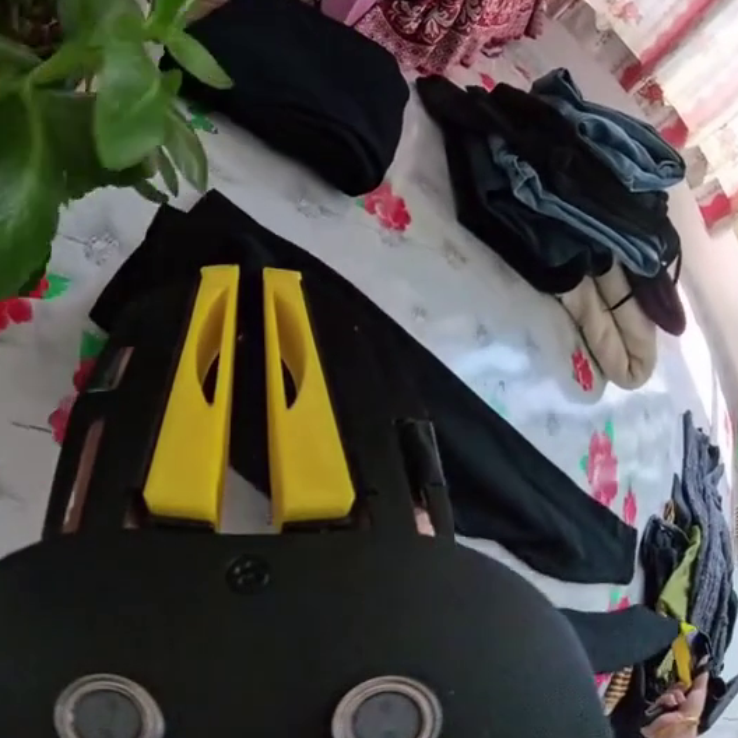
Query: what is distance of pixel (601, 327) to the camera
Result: 28.0 inches
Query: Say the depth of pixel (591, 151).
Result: 18.9 inches
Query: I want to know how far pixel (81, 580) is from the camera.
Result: 1.7 inches
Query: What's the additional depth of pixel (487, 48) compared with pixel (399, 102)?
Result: 19.4 inches
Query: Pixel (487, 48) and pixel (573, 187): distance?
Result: 35.5 inches
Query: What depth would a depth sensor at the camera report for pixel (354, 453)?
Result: 3.1 inches
